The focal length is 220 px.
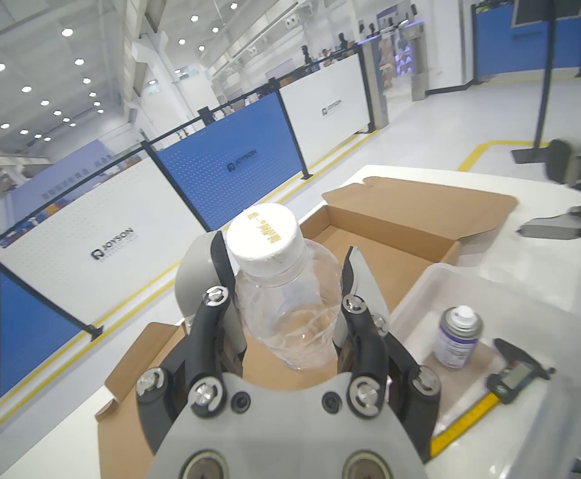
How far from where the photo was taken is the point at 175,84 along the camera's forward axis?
3582 mm

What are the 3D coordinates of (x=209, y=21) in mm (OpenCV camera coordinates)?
(-1457, -4310, 3811)

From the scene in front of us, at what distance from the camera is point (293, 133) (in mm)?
2593

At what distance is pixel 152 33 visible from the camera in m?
3.212

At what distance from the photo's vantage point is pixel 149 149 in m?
1.880

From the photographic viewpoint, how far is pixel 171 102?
3.415 metres

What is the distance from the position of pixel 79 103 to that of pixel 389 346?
19.012 feet

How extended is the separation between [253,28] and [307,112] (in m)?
3.038

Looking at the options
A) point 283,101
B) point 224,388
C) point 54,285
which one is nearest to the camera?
point 224,388

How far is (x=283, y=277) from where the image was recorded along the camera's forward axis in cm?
10.2

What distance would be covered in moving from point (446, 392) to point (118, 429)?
564mm

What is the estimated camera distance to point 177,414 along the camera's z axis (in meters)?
0.064

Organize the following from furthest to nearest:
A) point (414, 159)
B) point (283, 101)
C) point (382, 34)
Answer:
point (382, 34) > point (283, 101) > point (414, 159)

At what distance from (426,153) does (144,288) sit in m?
3.243

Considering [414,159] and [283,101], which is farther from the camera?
[283,101]

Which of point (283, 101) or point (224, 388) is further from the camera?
point (283, 101)

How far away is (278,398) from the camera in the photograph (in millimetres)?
60

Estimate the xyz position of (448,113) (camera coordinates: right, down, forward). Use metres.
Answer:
(2.102, -1.758, 2.667)

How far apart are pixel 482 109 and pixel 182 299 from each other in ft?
12.468

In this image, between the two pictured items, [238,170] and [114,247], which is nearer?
[114,247]

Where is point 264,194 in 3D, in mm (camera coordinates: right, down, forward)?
(-258, -671, 2698)

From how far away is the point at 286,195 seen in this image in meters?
2.660

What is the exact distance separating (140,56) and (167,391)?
5.015 meters
